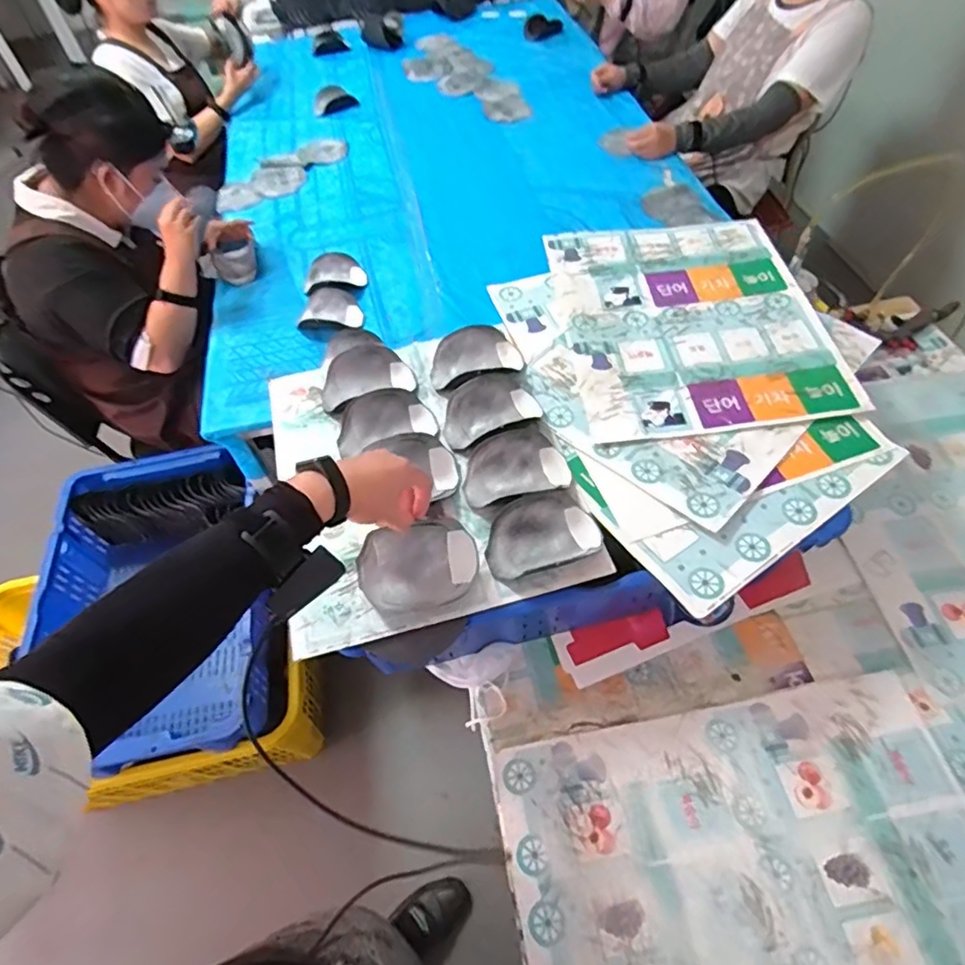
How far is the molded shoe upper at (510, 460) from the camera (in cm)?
78.7
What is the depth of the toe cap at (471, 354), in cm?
92.6
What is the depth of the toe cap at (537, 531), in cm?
73.6
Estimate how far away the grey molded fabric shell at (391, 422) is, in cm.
86.1
